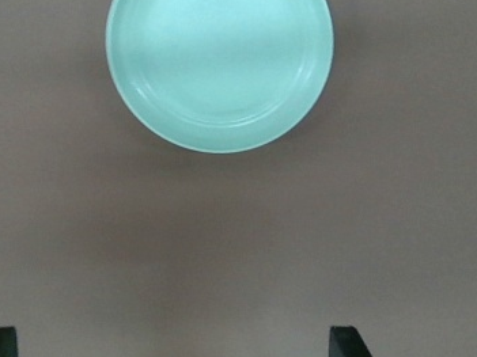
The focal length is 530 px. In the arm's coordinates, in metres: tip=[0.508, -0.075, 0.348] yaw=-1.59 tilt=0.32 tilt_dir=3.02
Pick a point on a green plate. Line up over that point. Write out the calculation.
Green plate: at (220, 30)
Where the gripper would land: (207, 58)
Gap right in the picture: about 0.012 m
Gap up in the picture: about 0.025 m
Picture right, in the arm's axes = (cos(yaw), sin(yaw)) = (cos(-1.59), sin(-1.59)) = (-0.019, -1.000)
Picture up, in the arm's axes = (-sin(yaw), cos(yaw)) = (1.000, -0.019)
Move = gap right * picture right + gap up * picture up = 0.012 * (-0.019, -1.000) + 0.025 * (1.000, -0.019) = (0.025, -0.012) m
New position = tip + move = (0.508, -0.075) + (0.025, -0.012) = (0.533, -0.087) m
Distance to move = sqrt(0.025^2 + (-0.012)^2) = 0.028 m
Lined up already (within 0.02 m)? 0.028 >= 0.02, so no
